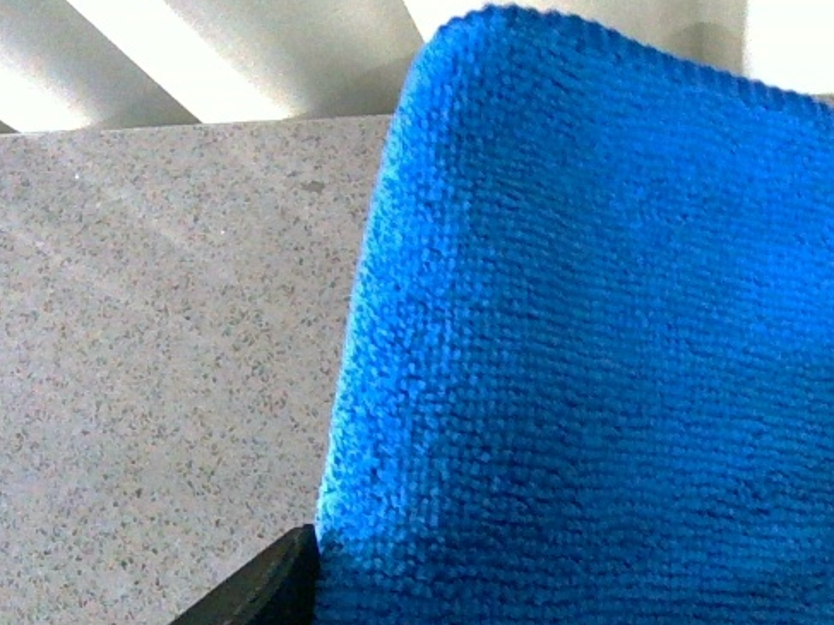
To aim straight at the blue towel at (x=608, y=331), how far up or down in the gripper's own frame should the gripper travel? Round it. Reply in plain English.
To line the gripper up with the blue towel in its own frame, it must move 0.03 m up.
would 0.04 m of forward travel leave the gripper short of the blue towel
nope
